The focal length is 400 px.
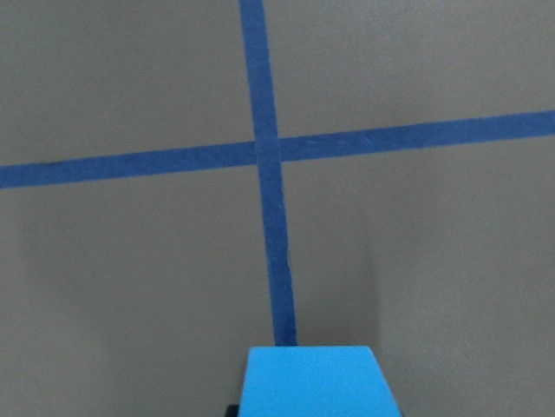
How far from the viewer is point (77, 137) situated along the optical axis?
175 mm

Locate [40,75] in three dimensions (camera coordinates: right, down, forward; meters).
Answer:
(-0.103, -0.057, 0.174)

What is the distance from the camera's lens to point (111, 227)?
0.579 feet

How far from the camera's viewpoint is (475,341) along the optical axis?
17.1 centimetres

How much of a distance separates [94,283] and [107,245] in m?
0.018

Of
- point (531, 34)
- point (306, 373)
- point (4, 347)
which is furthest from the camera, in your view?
point (4, 347)

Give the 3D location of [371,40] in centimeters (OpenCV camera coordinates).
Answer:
(3.9, -6.9, 16.5)

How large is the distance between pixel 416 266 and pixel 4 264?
183mm

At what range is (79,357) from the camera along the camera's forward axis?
181 millimetres

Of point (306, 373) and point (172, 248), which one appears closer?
point (306, 373)

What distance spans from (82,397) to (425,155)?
0.186 meters

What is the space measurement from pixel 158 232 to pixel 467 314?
0.452ft

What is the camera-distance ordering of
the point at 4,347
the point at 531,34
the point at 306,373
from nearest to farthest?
the point at 306,373 < the point at 531,34 < the point at 4,347

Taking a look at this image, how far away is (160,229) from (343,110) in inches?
3.69

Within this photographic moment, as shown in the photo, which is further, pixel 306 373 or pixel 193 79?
pixel 193 79

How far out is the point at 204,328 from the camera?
0.581 feet

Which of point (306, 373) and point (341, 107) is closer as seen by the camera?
point (306, 373)

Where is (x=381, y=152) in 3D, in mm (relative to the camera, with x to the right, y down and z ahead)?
(44, -23, 168)

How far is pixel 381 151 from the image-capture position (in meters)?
0.168

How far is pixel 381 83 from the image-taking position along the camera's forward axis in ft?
0.545

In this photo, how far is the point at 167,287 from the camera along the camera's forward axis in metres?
0.177

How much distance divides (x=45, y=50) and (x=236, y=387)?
0.169 m

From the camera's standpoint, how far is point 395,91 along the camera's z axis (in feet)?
0.545
